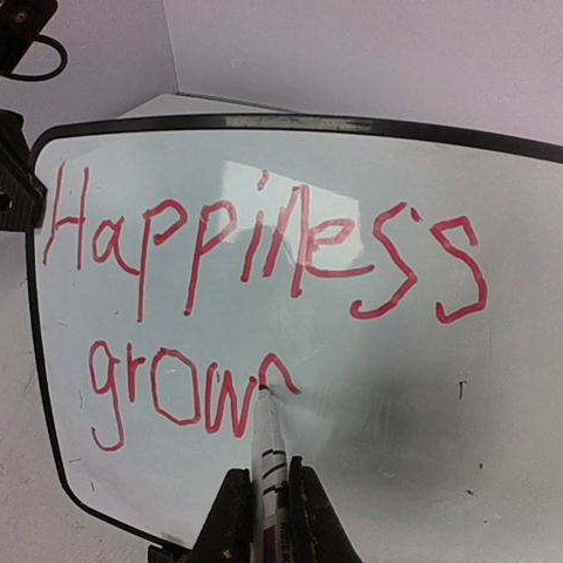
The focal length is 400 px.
the marker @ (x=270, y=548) lateral offset from the fingertips ... 0.002 meters left.
left/right shift for the whiteboard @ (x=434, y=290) ... 0.050 meters right.
forward reach from the jaw tips to the whiteboard ... 0.046 meters.
